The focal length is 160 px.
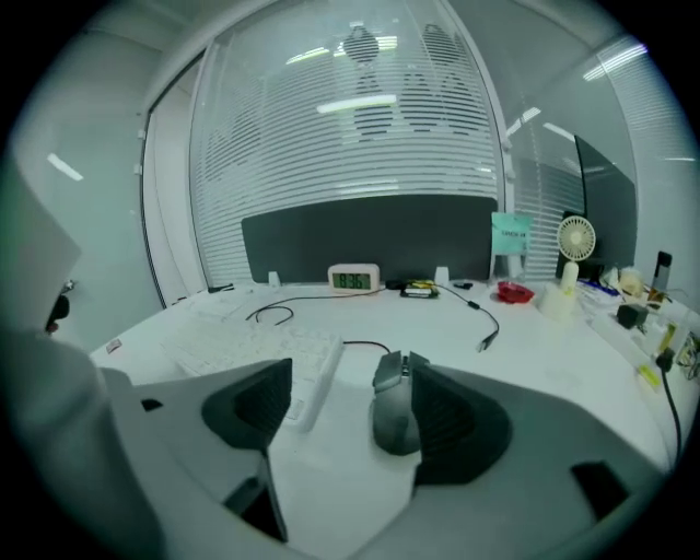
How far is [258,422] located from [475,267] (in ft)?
1.766

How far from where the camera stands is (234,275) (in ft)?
2.086

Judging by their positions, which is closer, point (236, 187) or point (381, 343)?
point (381, 343)

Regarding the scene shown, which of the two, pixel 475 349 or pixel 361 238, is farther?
pixel 361 238

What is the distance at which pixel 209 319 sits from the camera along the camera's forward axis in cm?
27.8

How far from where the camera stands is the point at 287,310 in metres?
0.385

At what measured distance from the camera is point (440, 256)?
1.374 feet

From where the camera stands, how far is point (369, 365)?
208 millimetres

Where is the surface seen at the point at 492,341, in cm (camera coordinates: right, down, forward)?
(22.7, 9.7, 20.8)

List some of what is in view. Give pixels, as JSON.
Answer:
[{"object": "mouse", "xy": [393, 411]}]

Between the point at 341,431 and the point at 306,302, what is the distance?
0.323 m

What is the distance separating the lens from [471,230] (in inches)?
14.95

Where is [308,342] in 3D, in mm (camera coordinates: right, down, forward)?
(-57, 83, 211)

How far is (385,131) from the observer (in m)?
0.390

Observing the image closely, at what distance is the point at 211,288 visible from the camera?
0.548 m

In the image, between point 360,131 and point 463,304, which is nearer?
point 463,304

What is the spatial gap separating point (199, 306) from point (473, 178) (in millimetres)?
950

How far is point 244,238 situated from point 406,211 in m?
0.536
